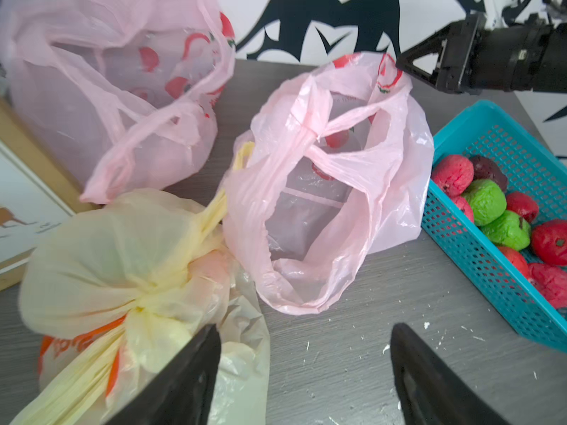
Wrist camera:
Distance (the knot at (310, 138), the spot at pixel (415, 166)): 14.2 cm.
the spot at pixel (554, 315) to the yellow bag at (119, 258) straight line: 47.2 cm.
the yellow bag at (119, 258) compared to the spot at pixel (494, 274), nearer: The yellow bag at (119, 258).
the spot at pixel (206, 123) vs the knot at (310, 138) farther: The spot at pixel (206, 123).
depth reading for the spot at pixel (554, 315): 26.9 cm.
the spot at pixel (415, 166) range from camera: 26.9 cm.
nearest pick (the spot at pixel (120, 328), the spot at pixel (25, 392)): The spot at pixel (120, 328).
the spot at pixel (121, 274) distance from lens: 19.9 cm.
